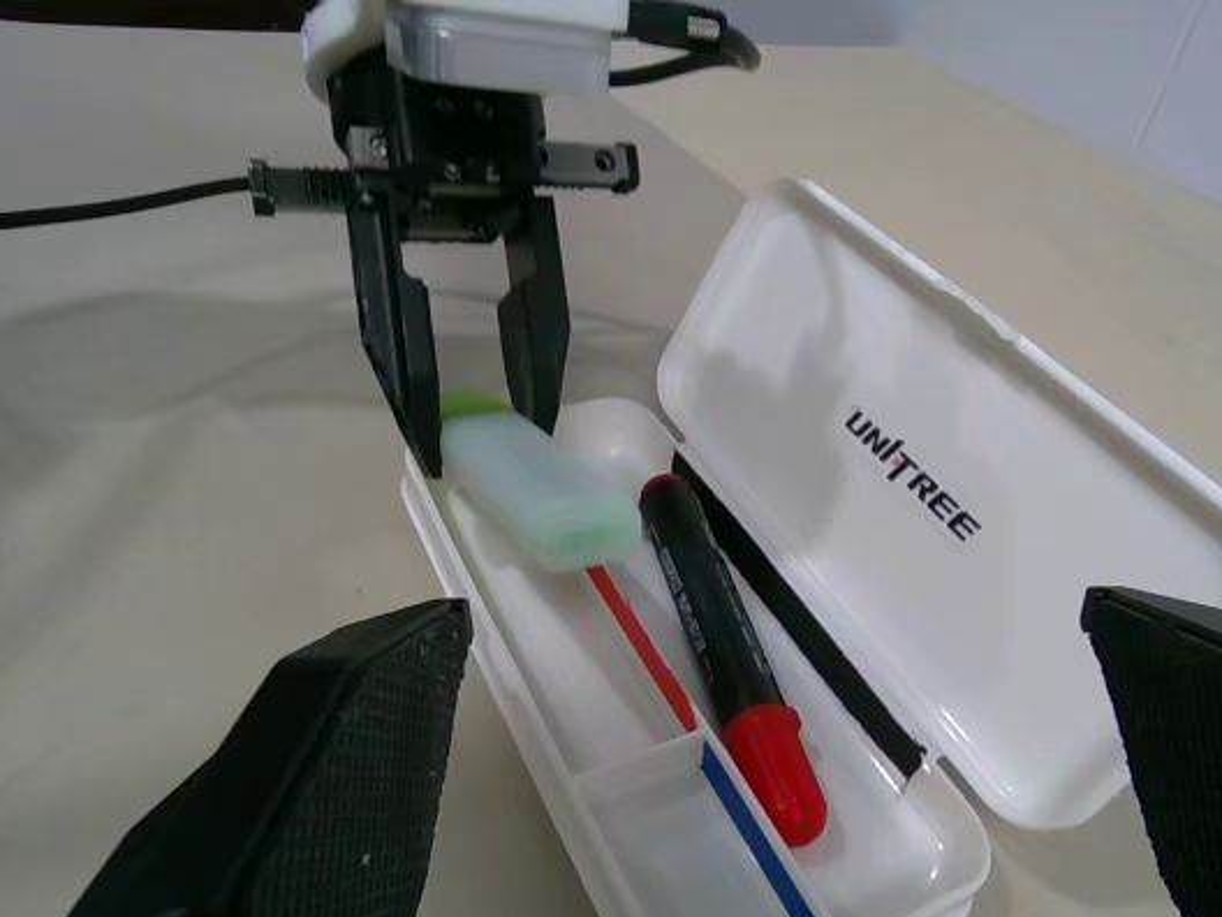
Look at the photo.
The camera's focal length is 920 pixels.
Q: Checking: how far is the green highlighter at (570, 519) from my camera right now?
A: ~9.1 inches
Q: Looking at the picture, what's the actual width of the red marker at (760, 723)?
A: ~0.7 inches
Q: Estimate the distance from the camera to the red marker at (760, 723).
A: ~9.2 inches
